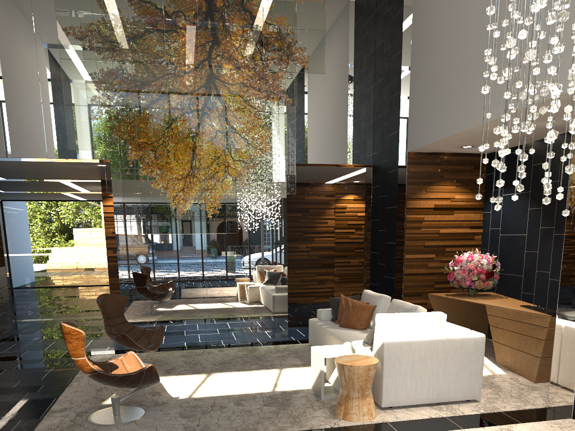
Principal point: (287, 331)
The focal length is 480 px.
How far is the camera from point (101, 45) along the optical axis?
6.42 metres

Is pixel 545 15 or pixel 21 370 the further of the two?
pixel 21 370

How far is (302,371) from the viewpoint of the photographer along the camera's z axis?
5813mm

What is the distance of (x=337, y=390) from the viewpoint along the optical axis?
197 inches

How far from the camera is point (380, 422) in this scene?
4.23m

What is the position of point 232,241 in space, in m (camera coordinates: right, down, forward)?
(-0.92, -1.52, 8.16)

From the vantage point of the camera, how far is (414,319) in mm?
4630

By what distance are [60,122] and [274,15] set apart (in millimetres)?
3521

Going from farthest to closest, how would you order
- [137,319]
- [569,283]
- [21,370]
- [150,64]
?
1. [137,319]
2. [150,64]
3. [21,370]
4. [569,283]

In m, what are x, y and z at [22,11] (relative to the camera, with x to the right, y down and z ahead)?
(-3.79, -4.59, 6.94)

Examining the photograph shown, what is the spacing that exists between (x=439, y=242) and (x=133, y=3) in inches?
212

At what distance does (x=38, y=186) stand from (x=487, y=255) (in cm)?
987

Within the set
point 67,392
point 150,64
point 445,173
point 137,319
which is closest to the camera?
point 67,392

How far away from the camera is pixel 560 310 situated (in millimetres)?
4347

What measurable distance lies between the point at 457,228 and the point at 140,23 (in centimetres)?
533

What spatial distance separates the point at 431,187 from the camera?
7.26m

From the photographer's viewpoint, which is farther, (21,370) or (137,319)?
(137,319)

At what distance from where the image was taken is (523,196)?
662 centimetres

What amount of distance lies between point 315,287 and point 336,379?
6.79m

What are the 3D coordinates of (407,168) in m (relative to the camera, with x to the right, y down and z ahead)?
(1.77, -2.42, 7.14)

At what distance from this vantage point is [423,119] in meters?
6.60

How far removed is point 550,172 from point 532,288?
418 centimetres
